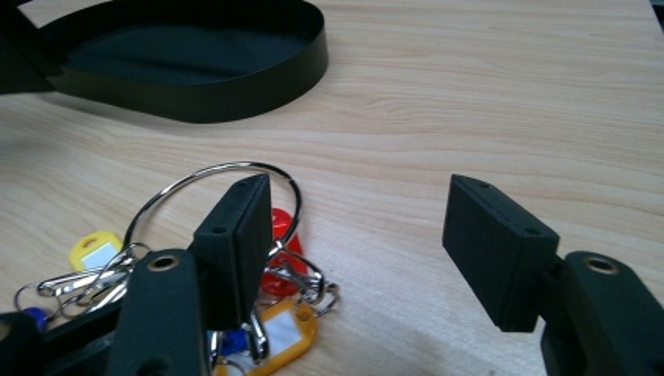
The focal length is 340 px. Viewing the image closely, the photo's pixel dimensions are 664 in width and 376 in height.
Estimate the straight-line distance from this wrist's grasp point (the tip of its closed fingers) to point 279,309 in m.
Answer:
0.054

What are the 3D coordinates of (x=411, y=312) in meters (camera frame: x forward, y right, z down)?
(0.131, 0.031, 0.048)

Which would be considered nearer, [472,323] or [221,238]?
[221,238]

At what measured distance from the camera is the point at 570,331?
6.4 centimetres

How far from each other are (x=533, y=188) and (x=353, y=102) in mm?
124

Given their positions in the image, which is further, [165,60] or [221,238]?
[165,60]

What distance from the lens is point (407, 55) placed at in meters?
0.275

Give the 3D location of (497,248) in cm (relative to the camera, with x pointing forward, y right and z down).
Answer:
(7.8, 3.8, 1.4)

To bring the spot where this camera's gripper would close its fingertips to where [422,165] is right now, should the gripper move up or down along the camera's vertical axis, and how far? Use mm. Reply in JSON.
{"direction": "up", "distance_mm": 19}

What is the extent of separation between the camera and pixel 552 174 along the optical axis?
173 mm

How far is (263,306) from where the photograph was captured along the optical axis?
137 mm

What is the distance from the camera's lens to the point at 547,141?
18.9 centimetres

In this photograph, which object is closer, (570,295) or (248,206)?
(570,295)

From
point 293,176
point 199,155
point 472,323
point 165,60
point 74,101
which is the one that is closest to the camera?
point 472,323

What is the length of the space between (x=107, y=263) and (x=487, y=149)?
19.7 centimetres

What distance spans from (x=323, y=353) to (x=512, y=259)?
0.081 meters

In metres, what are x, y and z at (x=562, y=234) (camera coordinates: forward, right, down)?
(0.148, 0.101, 0.020)

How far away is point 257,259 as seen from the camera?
3.43 inches

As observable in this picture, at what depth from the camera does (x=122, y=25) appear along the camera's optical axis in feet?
1.262

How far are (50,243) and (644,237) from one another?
0.279 metres

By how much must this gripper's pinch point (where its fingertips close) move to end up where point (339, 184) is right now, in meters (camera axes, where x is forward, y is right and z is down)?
(0.071, -0.005, -0.008)

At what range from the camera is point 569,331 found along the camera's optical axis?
0.209ft

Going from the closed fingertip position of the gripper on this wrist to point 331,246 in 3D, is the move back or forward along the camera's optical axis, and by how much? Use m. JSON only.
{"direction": "forward", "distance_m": 0.044}

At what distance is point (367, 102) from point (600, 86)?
152mm

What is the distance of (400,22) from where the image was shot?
1.057 feet

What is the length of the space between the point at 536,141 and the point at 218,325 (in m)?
0.190

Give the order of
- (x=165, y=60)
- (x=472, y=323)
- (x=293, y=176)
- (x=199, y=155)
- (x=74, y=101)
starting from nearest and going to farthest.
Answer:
(x=472, y=323) → (x=293, y=176) → (x=199, y=155) → (x=74, y=101) → (x=165, y=60)
